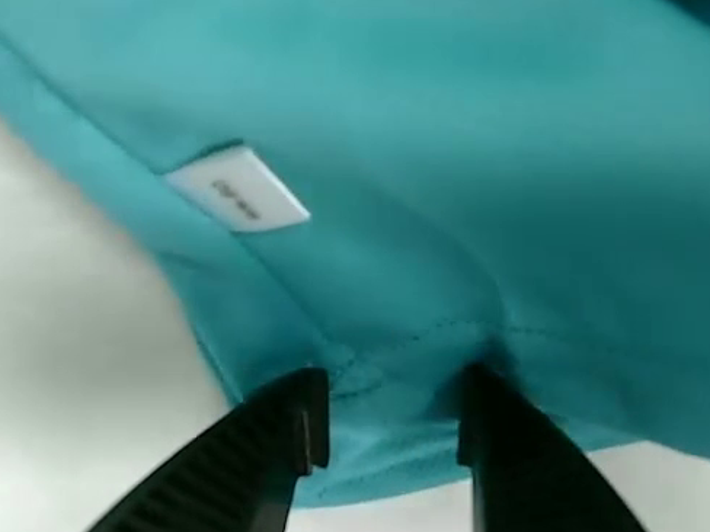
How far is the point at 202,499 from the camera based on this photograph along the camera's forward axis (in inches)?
3.65

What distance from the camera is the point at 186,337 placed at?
13.7cm

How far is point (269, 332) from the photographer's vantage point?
13.7cm

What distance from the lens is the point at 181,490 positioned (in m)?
0.094

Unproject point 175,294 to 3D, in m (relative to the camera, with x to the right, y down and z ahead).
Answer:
(-0.036, 0.006, 0.130)

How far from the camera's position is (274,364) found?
0.139 m

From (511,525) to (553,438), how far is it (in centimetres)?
2.3

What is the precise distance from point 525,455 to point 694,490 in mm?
66

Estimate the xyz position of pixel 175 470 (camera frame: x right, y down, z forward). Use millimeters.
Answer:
(-27, 31, 98)

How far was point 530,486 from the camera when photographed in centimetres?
9.4

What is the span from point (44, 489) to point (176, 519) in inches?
3.19

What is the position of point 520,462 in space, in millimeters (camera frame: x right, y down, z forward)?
(25, 30, 99)

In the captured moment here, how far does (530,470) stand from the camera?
97mm

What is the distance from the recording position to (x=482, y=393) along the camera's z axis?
12.0 cm

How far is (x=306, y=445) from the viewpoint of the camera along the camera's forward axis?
0.391ft
